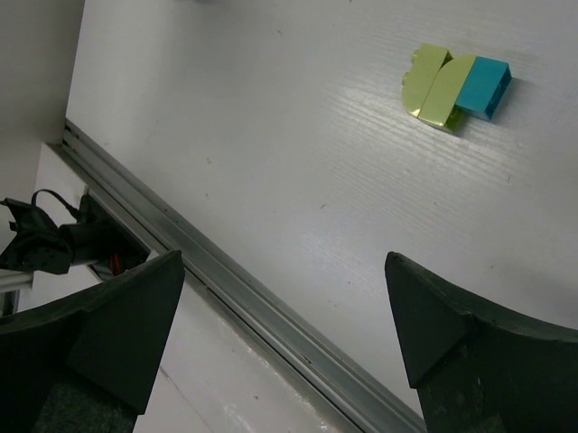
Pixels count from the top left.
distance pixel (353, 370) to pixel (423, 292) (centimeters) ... 25
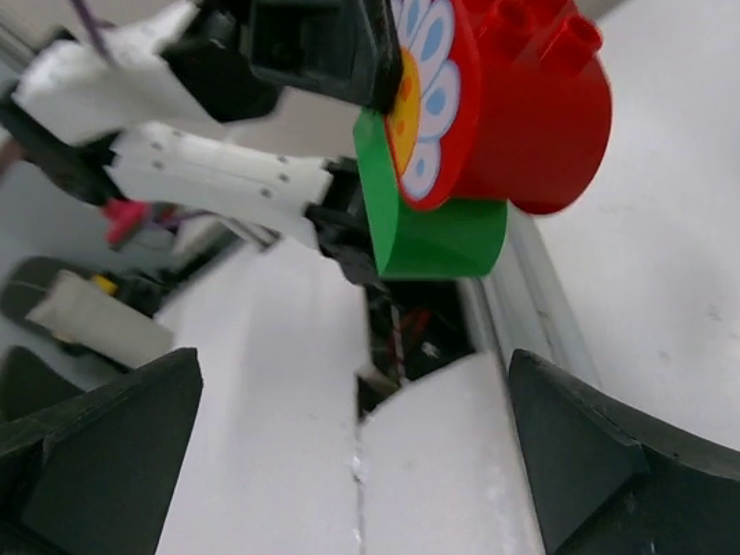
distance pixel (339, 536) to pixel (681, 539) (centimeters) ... 42
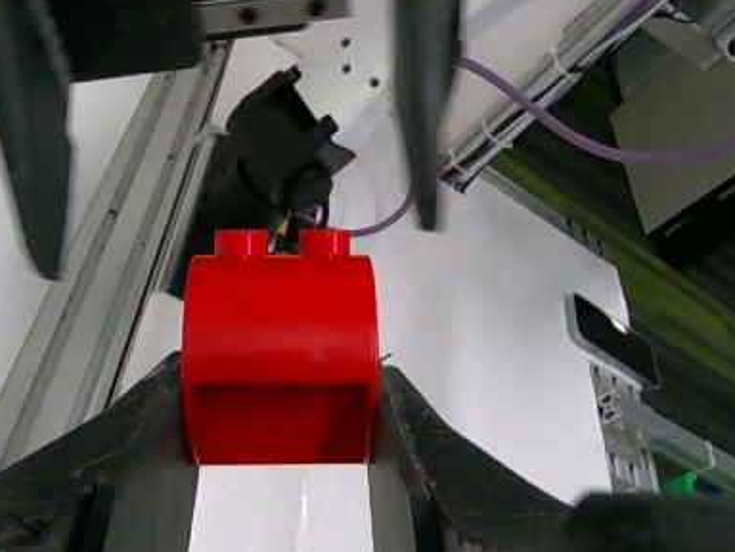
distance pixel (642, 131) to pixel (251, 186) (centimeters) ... 389
